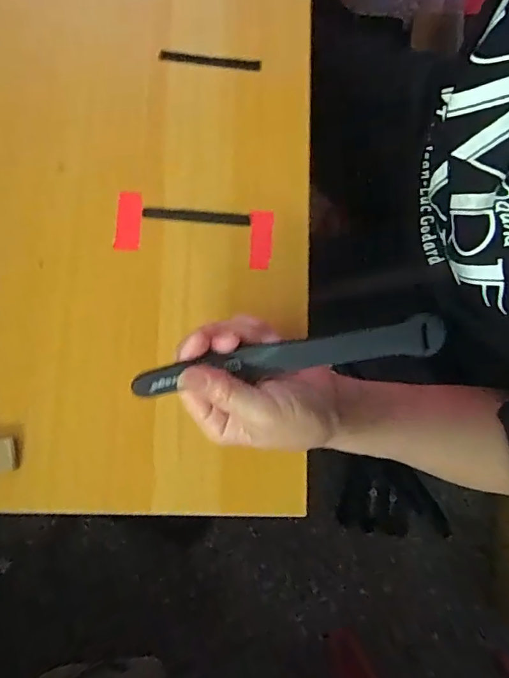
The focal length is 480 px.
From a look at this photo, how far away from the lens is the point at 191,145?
40.0 cm

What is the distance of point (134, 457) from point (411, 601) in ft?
2.365

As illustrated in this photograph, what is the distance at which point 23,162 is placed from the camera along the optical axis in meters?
0.385

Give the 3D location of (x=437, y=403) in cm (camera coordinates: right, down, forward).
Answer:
(14.5, 5.1, 38.1)

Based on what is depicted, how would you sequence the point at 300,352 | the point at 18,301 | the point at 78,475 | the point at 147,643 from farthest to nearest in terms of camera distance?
1. the point at 147,643
2. the point at 18,301
3. the point at 78,475
4. the point at 300,352

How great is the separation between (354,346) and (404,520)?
725 millimetres

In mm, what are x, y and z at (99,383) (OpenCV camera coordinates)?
(-117, 34, 364)

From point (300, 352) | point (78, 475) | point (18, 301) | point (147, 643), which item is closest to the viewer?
point (300, 352)

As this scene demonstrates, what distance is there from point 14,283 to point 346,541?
2.466 feet

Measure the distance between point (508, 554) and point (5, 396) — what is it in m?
0.828

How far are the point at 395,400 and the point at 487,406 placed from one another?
86mm

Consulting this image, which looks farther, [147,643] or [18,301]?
[147,643]

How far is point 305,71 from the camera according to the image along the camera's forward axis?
15.91 inches

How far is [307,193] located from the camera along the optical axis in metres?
0.390

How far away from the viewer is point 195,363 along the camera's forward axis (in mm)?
287

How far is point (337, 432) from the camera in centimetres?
32.2

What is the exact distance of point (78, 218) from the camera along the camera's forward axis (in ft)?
1.263

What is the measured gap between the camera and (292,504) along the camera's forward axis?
34.7 centimetres

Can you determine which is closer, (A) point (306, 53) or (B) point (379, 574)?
(A) point (306, 53)

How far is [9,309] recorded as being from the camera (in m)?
0.369

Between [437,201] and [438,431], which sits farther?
[437,201]

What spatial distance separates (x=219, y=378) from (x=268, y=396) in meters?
0.032

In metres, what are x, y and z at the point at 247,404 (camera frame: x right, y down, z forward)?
(-0.004, 0.039, 0.288)
